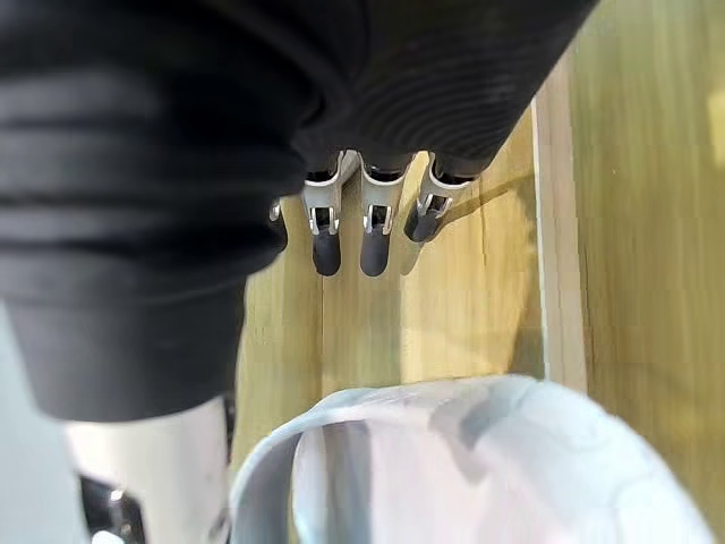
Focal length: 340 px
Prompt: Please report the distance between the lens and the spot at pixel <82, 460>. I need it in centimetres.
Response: 4.9

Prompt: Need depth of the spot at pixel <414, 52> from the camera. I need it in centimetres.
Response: 4.9

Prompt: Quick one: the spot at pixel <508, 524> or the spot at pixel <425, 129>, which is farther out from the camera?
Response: spot at pixel <508, 524>

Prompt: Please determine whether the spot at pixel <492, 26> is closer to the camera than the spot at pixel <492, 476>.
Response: yep

